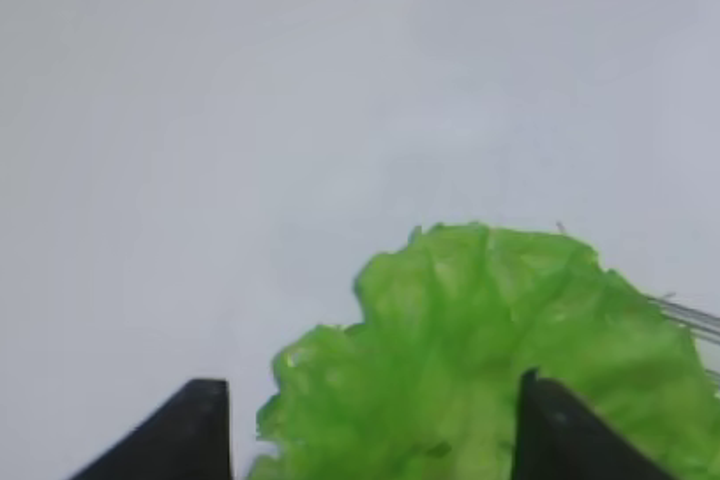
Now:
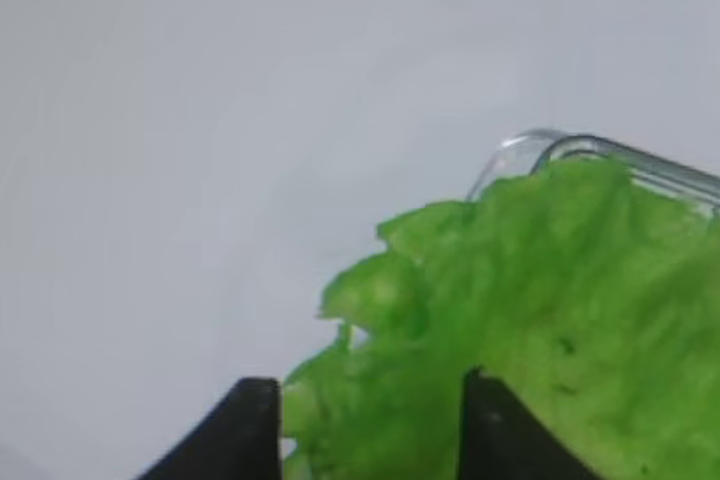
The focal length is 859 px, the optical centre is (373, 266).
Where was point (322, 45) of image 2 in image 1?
[273, 144]
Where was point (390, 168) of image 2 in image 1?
[338, 261]
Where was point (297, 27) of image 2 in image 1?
[249, 128]
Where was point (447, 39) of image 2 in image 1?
[389, 139]
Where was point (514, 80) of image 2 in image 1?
[451, 177]
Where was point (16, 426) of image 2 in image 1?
out of view
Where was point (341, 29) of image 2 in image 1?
[291, 129]
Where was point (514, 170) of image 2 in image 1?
hidden
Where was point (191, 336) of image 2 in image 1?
hidden
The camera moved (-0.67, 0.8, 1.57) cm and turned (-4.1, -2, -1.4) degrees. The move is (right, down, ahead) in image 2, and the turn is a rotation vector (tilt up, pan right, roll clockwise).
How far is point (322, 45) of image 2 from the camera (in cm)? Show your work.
In image 1: (273, 144)
Lens distortion: small
With the camera's turn undone = (273, 144) rotated by (4.1, 2, 1.4) degrees = (306, 79)
Disparity in y = 79 - 45 = 34 px
Pixels from centre = 79 - 266 = -187 px
Depth = (focal length · move down - pixels from centre · move ahead) / disparity = (859 · 0.8 - (-187) · 1.57) / 34 = (687.2 - (-293.59)) / 34 = 980.79 / 34 = 28.8 cm
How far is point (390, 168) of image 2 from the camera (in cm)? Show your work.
In image 1: (338, 261)
Lens distortion: small
With the camera's turn undone = (338, 261) rotated by (4.1, 2, 1.4) degrees = (369, 199)
Disparity in y = 199 - 168 = 31 px
Pixels from centre = 199 - 266 = -67 px
Depth = (focal length · move down - pixels from centre · move ahead) / disparity = (859 · 0.8 - (-67) · 1.57) / 31 = (687.2 - (-105.19)) / 31 = 792.39 / 31 = 25.6 cm
